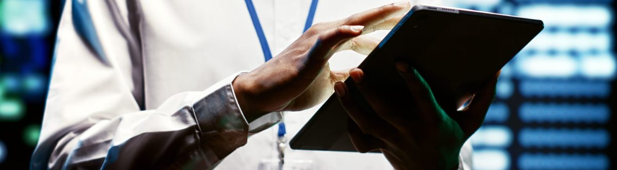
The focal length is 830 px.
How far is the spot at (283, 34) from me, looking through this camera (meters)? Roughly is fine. 1.18 m
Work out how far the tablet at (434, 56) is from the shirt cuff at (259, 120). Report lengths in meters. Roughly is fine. 0.24 m
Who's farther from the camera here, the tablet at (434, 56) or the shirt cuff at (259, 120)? The shirt cuff
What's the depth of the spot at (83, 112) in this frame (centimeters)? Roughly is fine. 106 cm
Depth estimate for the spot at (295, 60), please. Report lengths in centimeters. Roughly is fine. 88 cm
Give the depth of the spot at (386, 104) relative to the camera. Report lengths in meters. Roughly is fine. 0.88 m
